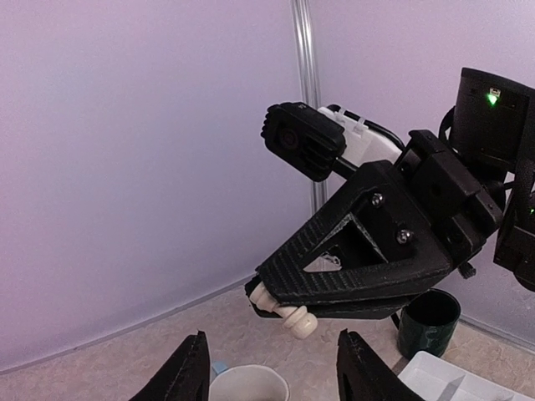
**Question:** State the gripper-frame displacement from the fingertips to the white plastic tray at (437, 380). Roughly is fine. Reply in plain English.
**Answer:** 24 centimetres to the right, 28 centimetres down and 11 centimetres forward in the gripper frame.

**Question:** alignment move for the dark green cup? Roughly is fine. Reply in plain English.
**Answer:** The offset is 21 centimetres to the right and 23 centimetres down.

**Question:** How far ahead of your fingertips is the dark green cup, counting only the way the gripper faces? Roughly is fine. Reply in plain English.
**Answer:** 16 centimetres along the approach axis.

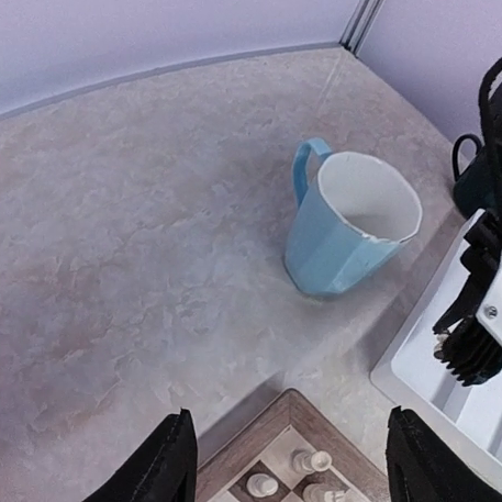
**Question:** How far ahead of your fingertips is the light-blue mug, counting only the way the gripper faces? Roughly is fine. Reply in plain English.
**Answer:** 24 centimetres along the approach axis.

